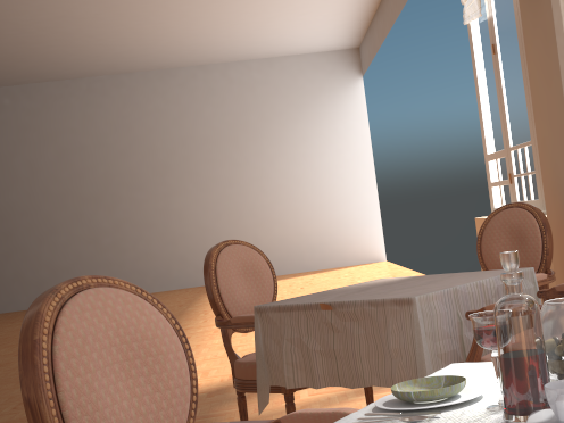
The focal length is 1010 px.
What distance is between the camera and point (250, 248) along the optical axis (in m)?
4.56

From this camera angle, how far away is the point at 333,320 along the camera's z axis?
3575mm

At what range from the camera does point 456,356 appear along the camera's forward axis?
343cm

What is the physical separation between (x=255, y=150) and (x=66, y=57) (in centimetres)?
388

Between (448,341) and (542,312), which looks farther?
(448,341)

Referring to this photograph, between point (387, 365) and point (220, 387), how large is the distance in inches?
124

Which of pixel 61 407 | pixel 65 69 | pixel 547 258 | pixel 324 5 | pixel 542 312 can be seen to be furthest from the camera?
pixel 65 69

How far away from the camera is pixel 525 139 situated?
7000 mm

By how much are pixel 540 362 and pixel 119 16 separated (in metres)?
13.2

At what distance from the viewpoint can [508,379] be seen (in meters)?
1.30

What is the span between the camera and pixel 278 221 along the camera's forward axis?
734 inches

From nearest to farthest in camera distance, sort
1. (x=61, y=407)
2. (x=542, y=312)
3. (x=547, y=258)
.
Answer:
(x=542, y=312)
(x=61, y=407)
(x=547, y=258)

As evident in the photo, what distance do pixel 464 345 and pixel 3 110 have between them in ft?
53.6

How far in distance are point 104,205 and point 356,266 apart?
4.67 meters

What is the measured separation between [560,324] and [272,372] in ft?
8.29

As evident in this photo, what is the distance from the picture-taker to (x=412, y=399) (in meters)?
1.49

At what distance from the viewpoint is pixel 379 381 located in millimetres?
3449

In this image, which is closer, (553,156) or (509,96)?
(553,156)

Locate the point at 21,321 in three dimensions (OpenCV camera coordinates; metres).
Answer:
(-3.87, 1.64, 15.68)

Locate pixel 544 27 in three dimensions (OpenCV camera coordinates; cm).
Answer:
(118, -83, 445)

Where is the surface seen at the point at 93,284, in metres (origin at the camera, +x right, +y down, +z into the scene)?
(-0.34, 0.13, 1.87)

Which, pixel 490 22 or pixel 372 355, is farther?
pixel 490 22

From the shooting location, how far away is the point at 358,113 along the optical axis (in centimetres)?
1867
